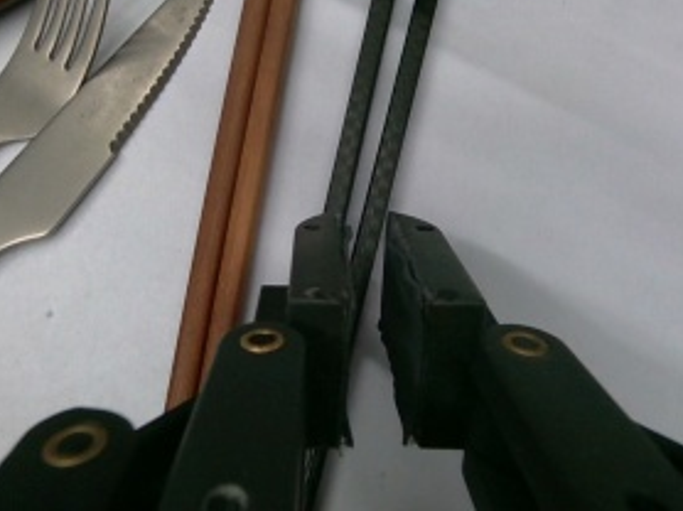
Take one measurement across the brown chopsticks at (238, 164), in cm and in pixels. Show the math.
Actual size ≈ 1.3 cm
Endpoints: (213, 160), (266, 170)
Size in pixels = √((266 - 213)² + (170 - 160)²) = 54 px
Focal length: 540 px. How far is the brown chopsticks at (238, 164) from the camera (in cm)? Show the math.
Distance from the camera = focal length × actual size / size in pixels = 540 × 1.3 / 54 = 13.0 cm
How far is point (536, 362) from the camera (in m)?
0.062
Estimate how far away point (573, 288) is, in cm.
11.7
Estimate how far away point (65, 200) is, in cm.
13.0
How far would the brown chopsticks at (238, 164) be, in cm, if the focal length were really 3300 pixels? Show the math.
Distance from the camera = focal length × actual size / size in pixels = 3300 × 1.3 / 54 = 79.4 cm
